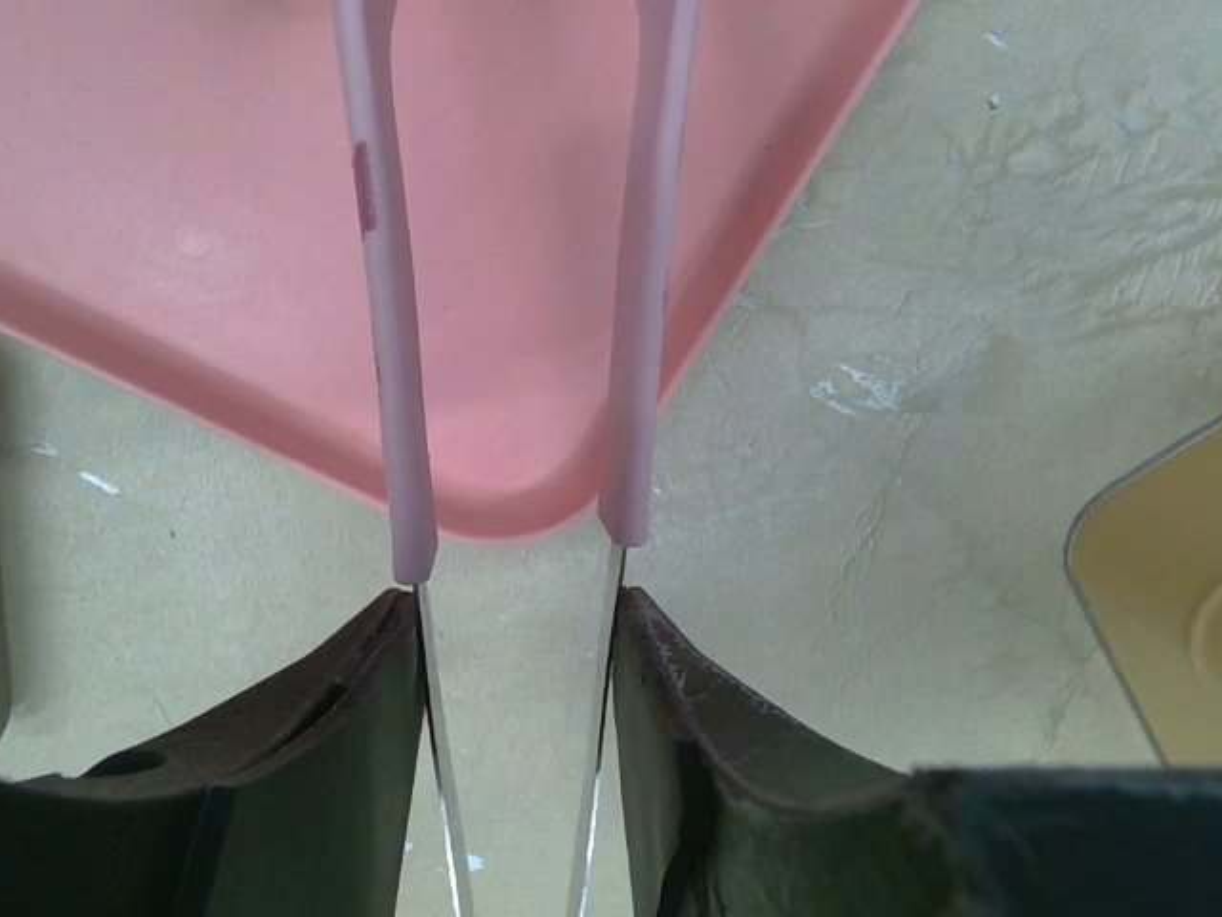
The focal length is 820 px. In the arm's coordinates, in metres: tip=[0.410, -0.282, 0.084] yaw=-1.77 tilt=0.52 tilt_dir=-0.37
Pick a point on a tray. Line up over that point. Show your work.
Tray: pixel (69, 161)
Spot straight below the gripper: (506, 489)
Offset right in the image ~ -0.092 m
Offset up in the image ~ 0.077 m
Image right, in the arm's axes = (cos(yaw), sin(yaw)) = (cos(-1.77), sin(-1.77)) = (-0.198, -0.980)
Image up, in the arm's axes = (-sin(yaw), cos(yaw)) = (0.980, -0.198)
Move = offset right * image right + offset up * image up = -0.092 * (-0.198, -0.980) + 0.077 * (0.980, -0.198) = (0.094, 0.075) m
Target = tip + move = (0.410, -0.282) + (0.094, 0.075) = (0.504, -0.207) m
Distance to move = sqrt(0.094**2 + 0.075**2) = 0.120 m
Lined up before moving (within 0.02 m)? 0.120 >= 0.02, so no
